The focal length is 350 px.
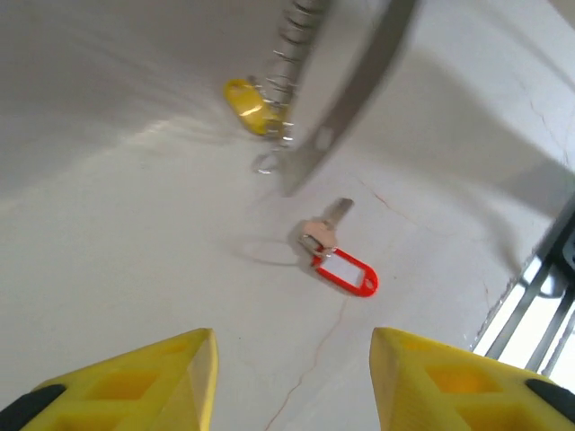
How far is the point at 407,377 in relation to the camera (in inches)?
2.60

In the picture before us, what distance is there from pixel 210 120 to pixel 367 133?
0.122 m

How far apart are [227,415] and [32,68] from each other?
0.752ft

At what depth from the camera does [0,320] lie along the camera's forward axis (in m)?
0.165

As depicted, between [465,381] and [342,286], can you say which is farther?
[342,286]

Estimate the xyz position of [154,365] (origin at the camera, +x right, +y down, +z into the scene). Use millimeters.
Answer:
(-28, 31, 73)

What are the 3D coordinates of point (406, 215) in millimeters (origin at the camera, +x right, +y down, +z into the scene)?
(89, 1, 264)

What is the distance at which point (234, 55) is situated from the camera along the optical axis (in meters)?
0.262

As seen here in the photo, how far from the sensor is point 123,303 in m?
0.184

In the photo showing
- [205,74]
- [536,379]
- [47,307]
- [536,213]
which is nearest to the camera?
[536,379]

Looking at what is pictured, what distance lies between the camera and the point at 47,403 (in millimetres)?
61

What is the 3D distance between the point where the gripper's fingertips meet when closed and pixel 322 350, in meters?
0.126

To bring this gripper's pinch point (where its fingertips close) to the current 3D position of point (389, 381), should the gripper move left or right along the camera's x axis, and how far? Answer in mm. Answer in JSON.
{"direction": "right", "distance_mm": 21}

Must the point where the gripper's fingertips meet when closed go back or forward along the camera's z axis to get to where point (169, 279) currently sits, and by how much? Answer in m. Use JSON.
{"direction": "forward", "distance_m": 0.102}

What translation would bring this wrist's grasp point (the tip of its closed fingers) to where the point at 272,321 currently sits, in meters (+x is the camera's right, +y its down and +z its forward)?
(-0.010, 0.027, 0.112)

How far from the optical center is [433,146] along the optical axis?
0.298m

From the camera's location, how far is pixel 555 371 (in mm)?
260

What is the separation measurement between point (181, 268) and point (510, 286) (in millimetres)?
247

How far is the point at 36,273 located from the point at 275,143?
6.27 inches

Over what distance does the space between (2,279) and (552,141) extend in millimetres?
463

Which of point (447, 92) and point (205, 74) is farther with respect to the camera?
point (447, 92)

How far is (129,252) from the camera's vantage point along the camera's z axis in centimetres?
19.3

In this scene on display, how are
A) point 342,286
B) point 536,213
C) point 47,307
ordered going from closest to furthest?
point 47,307 → point 342,286 → point 536,213

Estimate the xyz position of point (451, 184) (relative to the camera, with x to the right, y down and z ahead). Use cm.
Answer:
(13.5, -2.5, 29.0)

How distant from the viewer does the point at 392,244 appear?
0.251 m

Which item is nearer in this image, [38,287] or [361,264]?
[38,287]

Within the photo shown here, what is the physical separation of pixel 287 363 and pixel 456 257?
154mm
